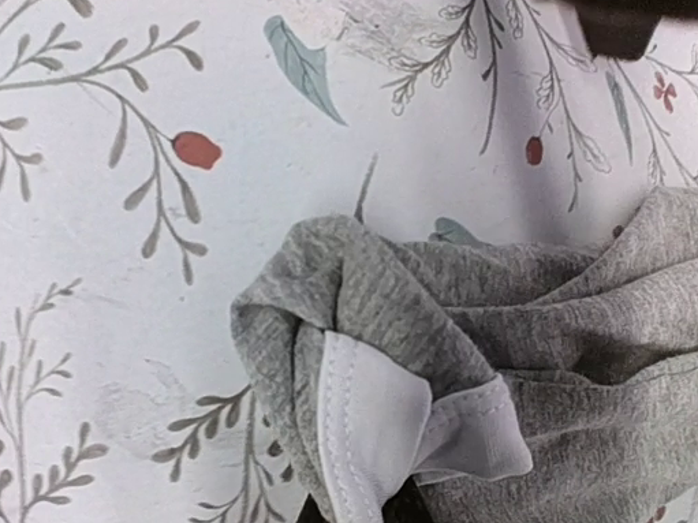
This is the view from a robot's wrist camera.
Measured from the camera, the spot at (236, 458) is 9.5 cm away.
Measured from the camera, the spot at (454, 170) is 10.9 cm away.
Measured from the camera, the spot at (209, 74) is 9.7 cm away.
